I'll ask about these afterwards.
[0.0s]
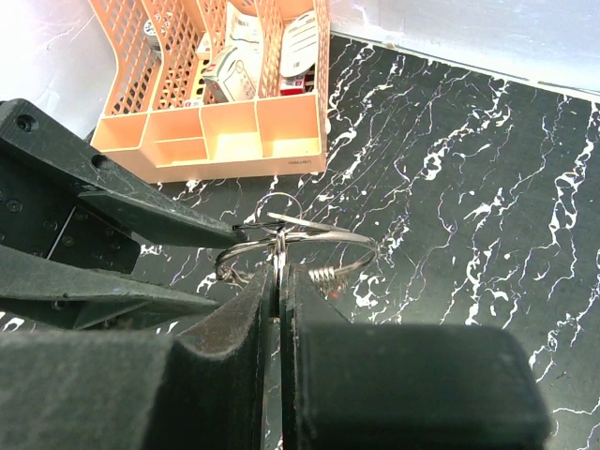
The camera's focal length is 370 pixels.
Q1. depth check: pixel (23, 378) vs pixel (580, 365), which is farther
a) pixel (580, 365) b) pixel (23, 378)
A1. a

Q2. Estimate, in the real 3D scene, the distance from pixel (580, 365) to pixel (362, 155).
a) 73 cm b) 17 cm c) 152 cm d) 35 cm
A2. d

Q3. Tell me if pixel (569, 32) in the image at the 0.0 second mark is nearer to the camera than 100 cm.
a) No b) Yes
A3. b

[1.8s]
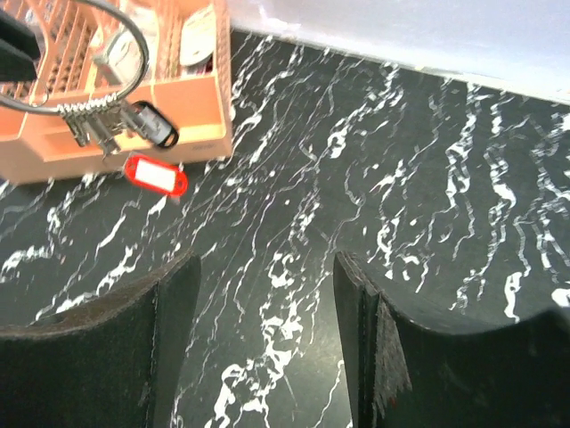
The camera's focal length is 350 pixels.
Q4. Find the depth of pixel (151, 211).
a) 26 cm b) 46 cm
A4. b

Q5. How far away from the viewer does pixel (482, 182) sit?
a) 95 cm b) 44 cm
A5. b

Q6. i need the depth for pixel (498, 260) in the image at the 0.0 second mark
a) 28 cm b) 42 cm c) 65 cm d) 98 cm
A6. b

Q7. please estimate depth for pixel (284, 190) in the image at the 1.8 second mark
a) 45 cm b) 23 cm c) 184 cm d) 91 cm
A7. a

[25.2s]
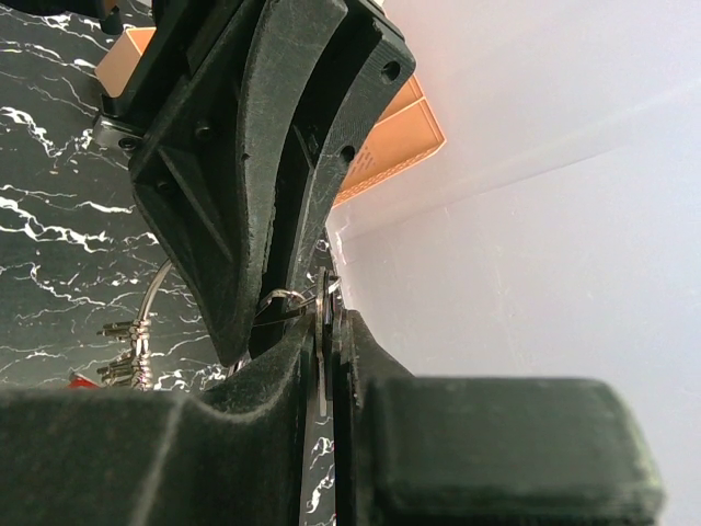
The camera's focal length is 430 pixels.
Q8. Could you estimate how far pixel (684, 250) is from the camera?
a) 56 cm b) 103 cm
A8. a

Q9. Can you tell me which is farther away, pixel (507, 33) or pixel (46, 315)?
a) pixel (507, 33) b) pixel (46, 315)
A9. a

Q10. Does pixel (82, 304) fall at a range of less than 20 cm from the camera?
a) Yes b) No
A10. b

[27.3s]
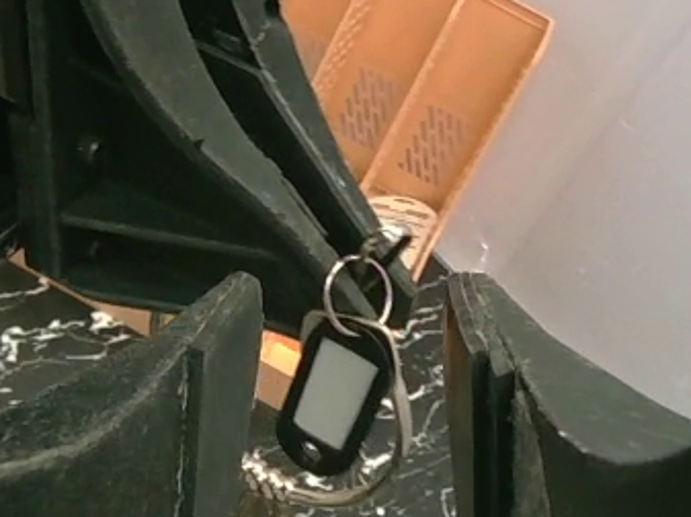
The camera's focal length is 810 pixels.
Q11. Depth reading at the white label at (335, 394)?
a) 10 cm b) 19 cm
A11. b

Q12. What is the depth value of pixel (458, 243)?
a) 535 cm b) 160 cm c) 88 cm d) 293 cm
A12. c

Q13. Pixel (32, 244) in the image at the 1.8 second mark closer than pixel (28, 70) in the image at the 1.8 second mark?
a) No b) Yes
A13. a

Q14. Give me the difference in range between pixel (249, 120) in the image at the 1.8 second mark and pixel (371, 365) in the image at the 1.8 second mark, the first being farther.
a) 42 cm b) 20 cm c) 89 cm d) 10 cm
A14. a

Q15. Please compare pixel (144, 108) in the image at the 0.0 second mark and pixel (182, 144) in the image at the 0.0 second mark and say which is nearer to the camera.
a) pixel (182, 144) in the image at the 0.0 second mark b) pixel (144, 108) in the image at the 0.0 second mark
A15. a

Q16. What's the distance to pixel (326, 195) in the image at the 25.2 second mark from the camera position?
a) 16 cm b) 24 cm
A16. a

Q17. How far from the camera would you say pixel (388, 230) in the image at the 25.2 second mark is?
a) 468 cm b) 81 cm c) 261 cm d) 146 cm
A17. b

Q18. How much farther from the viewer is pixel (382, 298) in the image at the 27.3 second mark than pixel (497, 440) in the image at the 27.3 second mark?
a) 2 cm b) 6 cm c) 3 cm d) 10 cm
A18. d

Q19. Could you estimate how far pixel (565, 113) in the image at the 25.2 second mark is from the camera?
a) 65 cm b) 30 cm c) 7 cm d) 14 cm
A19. a

